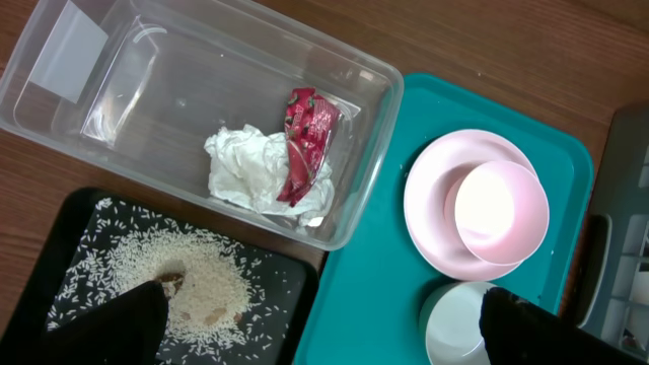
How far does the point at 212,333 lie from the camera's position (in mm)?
366

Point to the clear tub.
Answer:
[374, 152]

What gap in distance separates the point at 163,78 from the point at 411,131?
0.30 metres

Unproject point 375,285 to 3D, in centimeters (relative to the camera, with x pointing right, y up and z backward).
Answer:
(6.1, -12.3, -39.8)

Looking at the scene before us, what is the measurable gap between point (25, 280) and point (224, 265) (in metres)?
0.20

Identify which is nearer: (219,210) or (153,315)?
(153,315)

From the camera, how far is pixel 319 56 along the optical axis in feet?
1.11

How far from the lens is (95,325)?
0.07 meters

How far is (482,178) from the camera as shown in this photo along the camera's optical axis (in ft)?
1.35

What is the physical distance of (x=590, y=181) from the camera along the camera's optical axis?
0.43 m

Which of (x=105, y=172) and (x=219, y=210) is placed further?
(x=105, y=172)

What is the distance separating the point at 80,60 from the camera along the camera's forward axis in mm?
327

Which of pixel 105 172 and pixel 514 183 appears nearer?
pixel 105 172

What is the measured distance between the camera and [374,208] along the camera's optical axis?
405 millimetres

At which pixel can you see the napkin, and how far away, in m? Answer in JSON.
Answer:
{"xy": [243, 168], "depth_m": 0.338}

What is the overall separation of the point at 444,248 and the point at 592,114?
0.985ft

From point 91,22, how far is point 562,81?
0.58m

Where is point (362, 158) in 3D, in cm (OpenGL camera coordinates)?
(4.4, 2.9, -39.0)

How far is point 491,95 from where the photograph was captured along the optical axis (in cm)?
44.0
